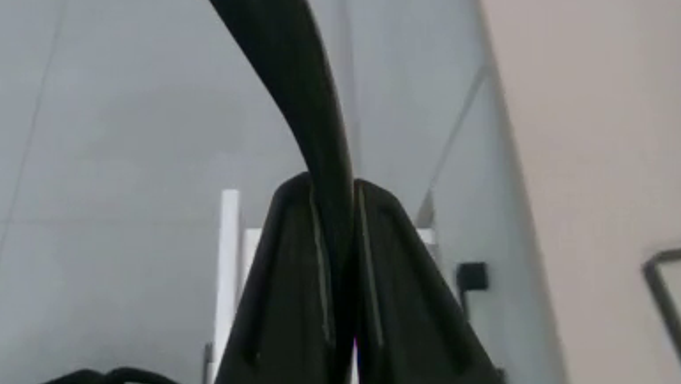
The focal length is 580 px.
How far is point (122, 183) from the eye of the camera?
52.48 inches

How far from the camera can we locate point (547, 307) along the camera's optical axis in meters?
0.35

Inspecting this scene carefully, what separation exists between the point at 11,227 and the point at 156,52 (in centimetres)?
58.2

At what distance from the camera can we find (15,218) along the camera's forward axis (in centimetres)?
128.2

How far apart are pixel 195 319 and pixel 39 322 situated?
13.23 inches

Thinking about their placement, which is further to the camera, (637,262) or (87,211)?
(87,211)

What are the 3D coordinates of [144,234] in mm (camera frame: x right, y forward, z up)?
(-447, 1276, -97)

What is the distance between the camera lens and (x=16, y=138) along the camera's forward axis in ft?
4.54

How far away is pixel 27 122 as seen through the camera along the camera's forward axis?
55.44 inches

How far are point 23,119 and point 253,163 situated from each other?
0.62 m

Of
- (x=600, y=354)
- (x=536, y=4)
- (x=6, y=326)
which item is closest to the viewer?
(x=600, y=354)

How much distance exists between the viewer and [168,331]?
1176 mm

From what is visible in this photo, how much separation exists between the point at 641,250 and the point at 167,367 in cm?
99.2

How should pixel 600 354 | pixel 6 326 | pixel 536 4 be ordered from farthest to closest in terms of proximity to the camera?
pixel 6 326 → pixel 536 4 → pixel 600 354

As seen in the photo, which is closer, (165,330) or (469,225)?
(469,225)

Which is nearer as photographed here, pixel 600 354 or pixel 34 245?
pixel 600 354

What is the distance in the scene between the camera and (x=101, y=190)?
1324mm

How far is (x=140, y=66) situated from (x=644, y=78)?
4.289ft

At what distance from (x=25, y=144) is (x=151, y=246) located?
450mm

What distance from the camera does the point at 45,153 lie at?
136.7 centimetres

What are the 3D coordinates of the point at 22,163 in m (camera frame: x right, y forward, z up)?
(-0.781, 1.352, 0.070)

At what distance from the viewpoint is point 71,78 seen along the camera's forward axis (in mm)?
1475

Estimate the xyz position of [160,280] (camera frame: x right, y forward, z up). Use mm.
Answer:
(-396, 1229, -194)
